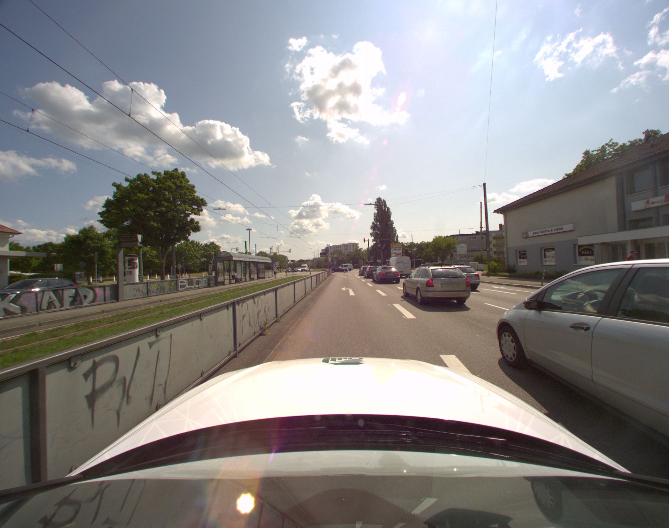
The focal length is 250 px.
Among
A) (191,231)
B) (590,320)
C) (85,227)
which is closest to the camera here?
(590,320)

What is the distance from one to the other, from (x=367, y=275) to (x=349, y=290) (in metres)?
15.1

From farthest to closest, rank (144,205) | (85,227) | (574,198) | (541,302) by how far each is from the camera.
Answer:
(85,227), (144,205), (574,198), (541,302)

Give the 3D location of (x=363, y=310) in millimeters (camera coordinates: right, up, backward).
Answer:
(833, -1617, -8606)

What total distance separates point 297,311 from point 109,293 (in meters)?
10.5

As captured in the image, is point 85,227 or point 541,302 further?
point 85,227

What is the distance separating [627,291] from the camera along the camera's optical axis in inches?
82.0

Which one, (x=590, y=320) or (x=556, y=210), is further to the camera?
(x=556, y=210)

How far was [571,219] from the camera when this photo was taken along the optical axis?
60.5 ft

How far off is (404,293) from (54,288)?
47.8 ft

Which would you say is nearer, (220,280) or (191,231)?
(220,280)

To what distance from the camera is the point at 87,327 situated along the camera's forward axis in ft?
24.1

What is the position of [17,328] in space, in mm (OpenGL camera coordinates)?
(-9116, -1842, -7103)

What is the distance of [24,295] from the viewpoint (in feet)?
29.2

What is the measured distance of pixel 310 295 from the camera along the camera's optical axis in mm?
12066

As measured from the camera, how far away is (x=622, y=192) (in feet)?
49.4

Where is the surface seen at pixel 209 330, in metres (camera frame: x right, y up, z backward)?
(-1.70, -0.88, -3.29)

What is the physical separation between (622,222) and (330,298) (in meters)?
18.4

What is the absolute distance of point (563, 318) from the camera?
8.82 ft

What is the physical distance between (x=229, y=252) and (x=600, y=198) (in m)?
27.8

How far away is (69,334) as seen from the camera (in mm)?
6663

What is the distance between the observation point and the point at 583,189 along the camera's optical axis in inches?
689

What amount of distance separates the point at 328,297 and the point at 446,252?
76.3 metres
